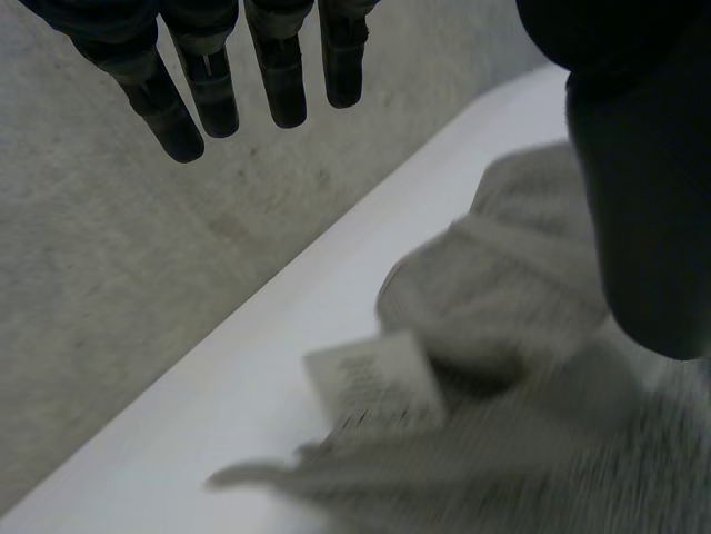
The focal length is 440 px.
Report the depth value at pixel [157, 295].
58.8 centimetres.

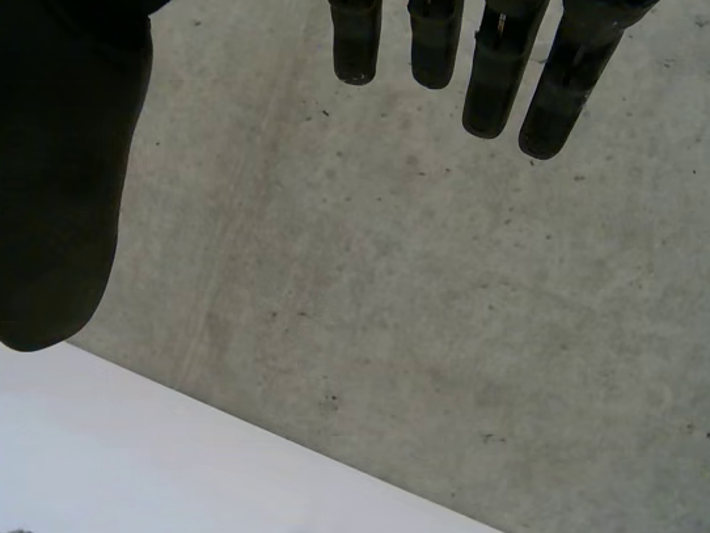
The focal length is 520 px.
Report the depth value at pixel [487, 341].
65.2 centimetres.

